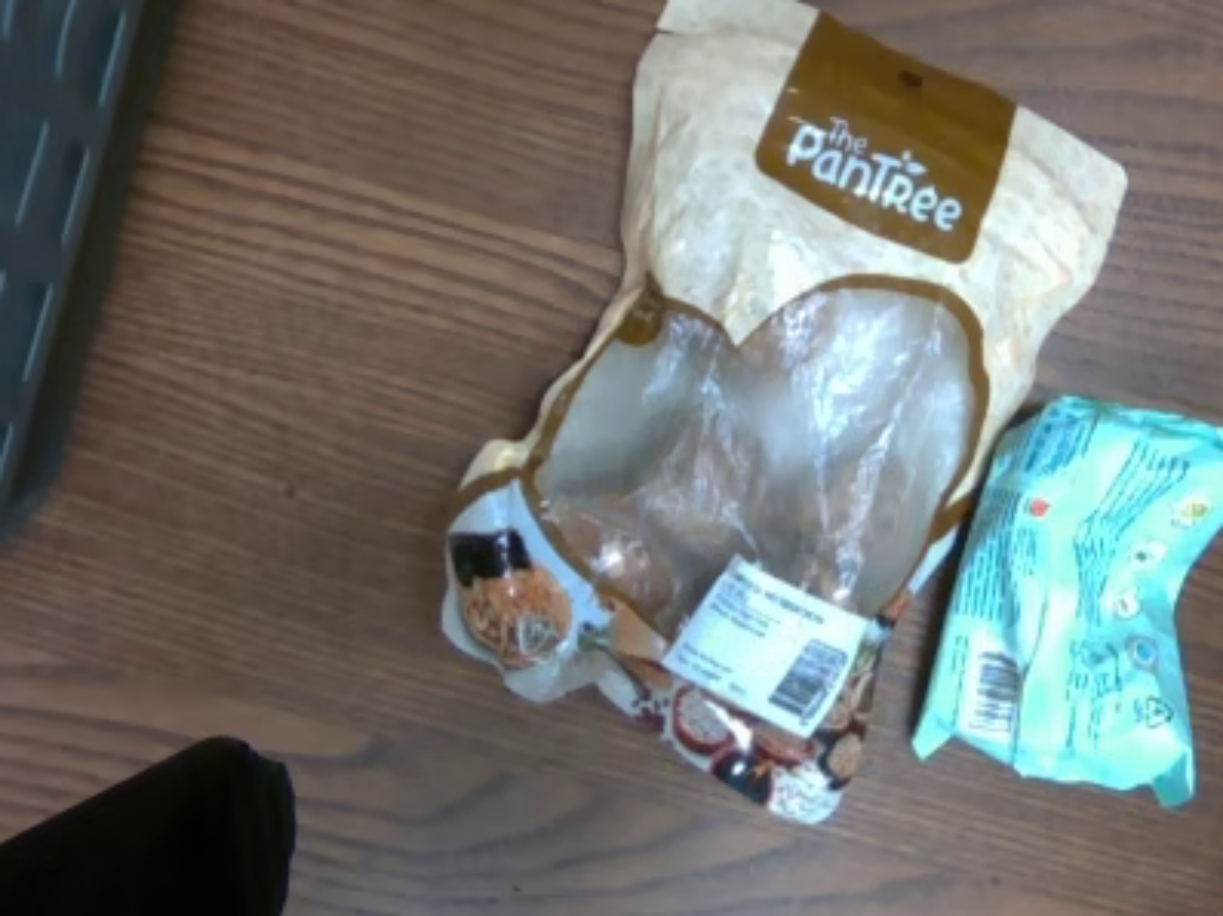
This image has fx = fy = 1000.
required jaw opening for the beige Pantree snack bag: 11.9 cm
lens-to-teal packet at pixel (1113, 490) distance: 28.7 cm
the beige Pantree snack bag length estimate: 21.1 cm
